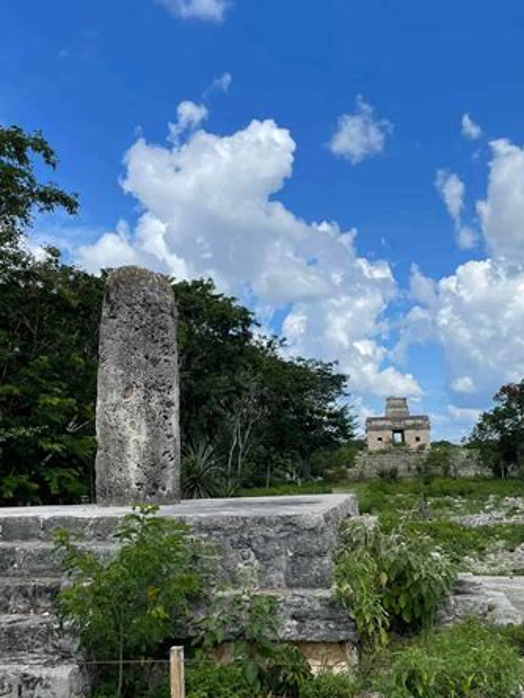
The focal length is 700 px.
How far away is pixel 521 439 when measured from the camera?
3735 centimetres

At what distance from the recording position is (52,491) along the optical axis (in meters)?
15.1

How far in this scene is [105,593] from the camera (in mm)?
4254

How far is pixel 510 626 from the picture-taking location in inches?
222

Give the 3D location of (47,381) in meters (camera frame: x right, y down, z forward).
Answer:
(-4.76, 0.75, 15.84)

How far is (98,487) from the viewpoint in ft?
22.1

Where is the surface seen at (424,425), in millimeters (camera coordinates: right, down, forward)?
(13503, 6416, 57419)

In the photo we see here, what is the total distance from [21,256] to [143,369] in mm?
10274

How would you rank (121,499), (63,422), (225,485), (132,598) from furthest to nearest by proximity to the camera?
(225,485) > (63,422) > (121,499) > (132,598)

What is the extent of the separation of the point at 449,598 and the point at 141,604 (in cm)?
272

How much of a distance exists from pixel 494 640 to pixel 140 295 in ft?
14.5

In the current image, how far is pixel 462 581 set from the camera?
7.42 metres

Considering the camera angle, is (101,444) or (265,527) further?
(101,444)

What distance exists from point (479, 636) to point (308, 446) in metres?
33.6

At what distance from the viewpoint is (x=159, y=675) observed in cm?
455

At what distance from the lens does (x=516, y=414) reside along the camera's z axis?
37.6m

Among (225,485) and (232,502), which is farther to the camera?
(225,485)

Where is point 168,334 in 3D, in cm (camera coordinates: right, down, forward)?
(-92, -13, 699)

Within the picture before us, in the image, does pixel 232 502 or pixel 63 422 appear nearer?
pixel 232 502

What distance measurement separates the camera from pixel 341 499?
23.8 feet

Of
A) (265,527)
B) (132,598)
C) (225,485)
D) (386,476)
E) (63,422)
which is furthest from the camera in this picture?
(386,476)

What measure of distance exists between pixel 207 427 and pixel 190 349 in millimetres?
4144

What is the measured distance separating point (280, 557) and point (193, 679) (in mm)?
1085
